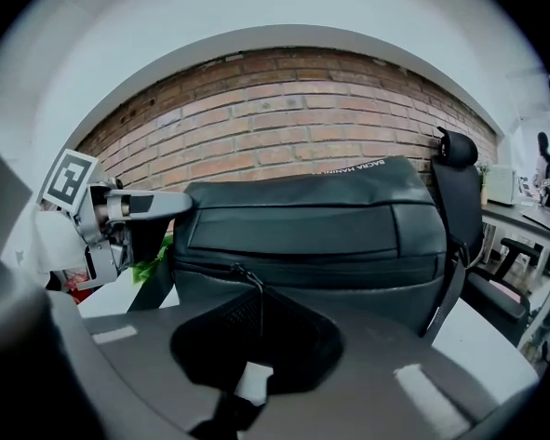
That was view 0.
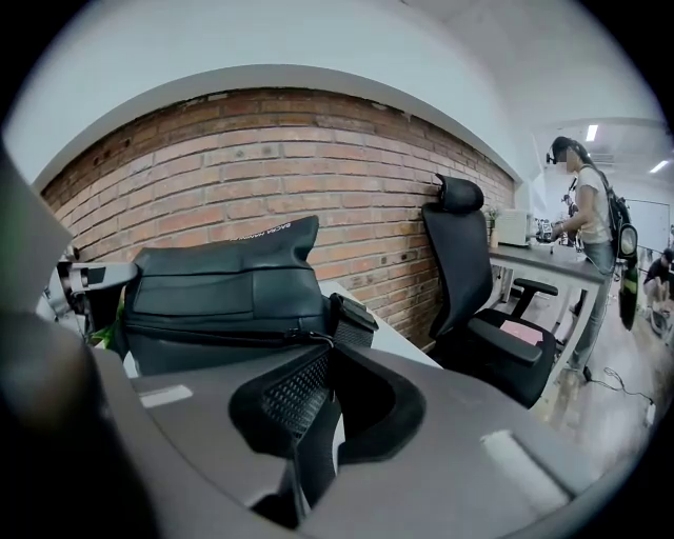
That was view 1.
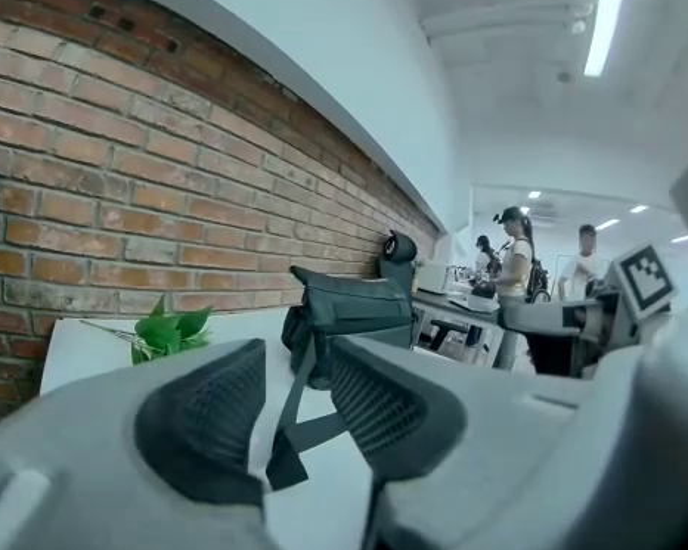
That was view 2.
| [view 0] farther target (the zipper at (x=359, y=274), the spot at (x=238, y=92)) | spot at (x=238, y=92) |
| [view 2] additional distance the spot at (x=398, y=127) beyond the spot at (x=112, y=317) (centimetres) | 57 |
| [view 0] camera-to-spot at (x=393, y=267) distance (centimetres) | 10 |
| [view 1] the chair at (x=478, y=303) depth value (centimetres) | 63 |
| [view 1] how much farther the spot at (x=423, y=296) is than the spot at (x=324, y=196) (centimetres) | 27 |
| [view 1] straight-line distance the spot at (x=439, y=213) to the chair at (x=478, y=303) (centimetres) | 50 |
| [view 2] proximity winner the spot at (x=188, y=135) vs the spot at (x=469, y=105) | spot at (x=188, y=135) |
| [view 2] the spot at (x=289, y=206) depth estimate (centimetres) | 67 |
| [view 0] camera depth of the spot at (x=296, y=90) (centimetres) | 37 |
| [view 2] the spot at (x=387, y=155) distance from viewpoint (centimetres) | 87 |
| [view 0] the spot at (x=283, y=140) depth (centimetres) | 42 |
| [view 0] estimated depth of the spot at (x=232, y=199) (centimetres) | 15 |
